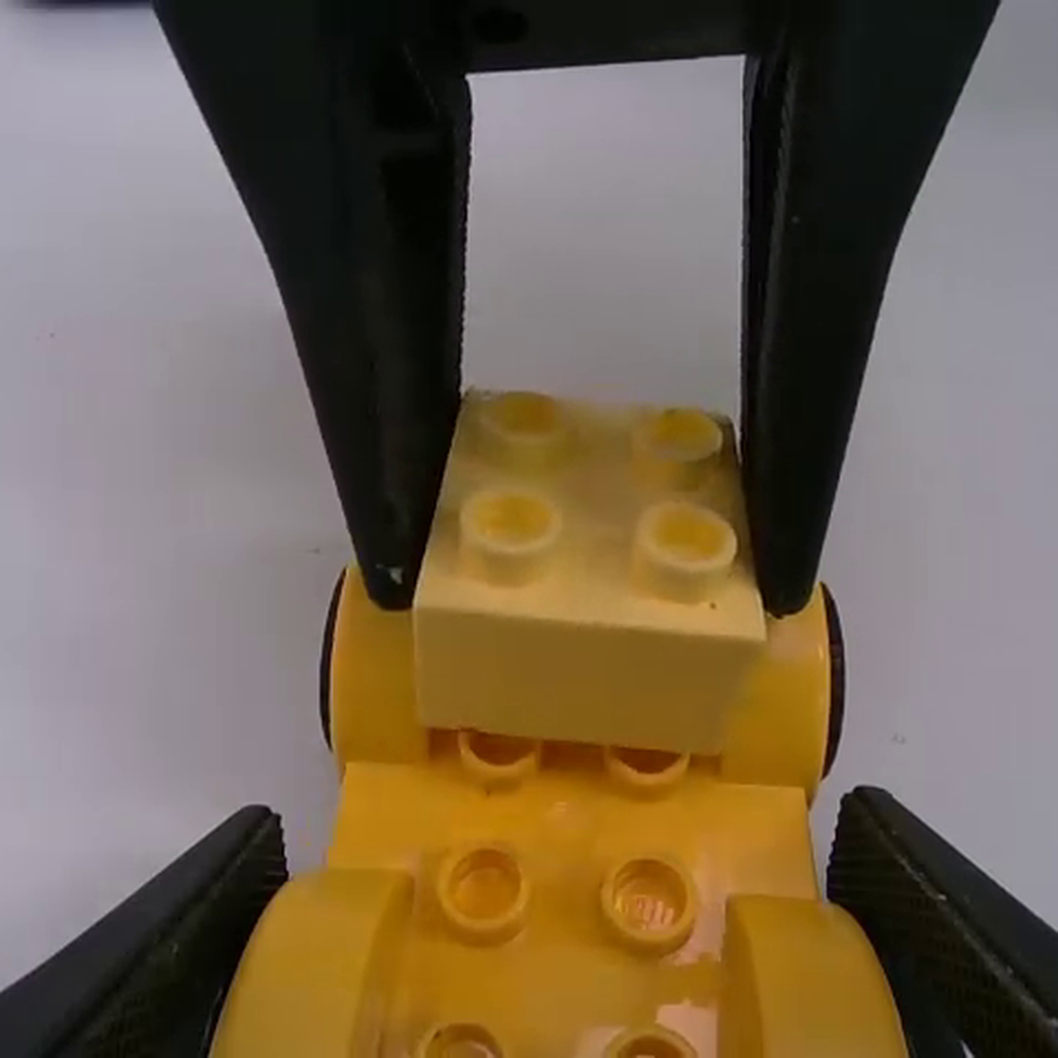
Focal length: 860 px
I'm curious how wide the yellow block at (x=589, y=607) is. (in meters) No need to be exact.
Around 0.03 metres, I'd say.
